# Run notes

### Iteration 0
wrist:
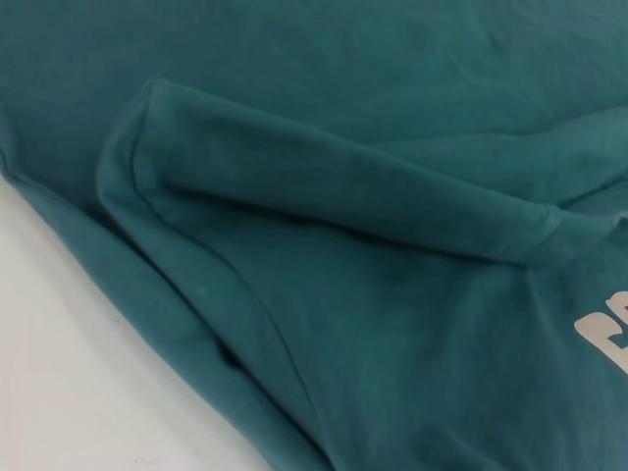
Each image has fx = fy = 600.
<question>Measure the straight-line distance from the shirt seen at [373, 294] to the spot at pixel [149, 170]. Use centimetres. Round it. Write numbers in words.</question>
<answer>ten centimetres</answer>
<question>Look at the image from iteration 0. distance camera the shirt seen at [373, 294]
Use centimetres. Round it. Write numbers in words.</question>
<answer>twenty-five centimetres</answer>

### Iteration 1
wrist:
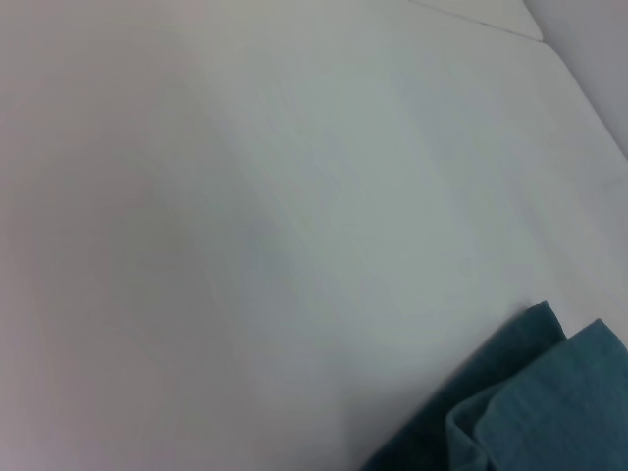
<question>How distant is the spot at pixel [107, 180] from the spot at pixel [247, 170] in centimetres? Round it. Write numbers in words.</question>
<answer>seven centimetres</answer>
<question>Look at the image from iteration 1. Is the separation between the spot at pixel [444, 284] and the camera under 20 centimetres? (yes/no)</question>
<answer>no</answer>
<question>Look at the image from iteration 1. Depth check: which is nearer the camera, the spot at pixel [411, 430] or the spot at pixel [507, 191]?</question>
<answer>the spot at pixel [411, 430]</answer>
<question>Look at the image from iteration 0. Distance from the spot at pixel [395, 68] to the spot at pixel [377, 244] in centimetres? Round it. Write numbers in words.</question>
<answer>twelve centimetres</answer>
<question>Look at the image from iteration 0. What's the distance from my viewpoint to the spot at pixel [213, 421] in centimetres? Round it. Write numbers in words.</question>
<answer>twenty centimetres</answer>
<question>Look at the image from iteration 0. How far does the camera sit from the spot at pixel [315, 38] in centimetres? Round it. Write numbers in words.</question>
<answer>thirty-two centimetres</answer>
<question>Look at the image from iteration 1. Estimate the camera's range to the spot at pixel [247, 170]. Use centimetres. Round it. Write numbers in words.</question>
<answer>twenty-seven centimetres</answer>
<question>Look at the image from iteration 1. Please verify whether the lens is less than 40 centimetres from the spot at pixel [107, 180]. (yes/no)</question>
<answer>yes</answer>
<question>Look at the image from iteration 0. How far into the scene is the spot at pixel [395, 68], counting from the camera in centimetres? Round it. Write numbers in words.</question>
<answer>thirty-two centimetres</answer>
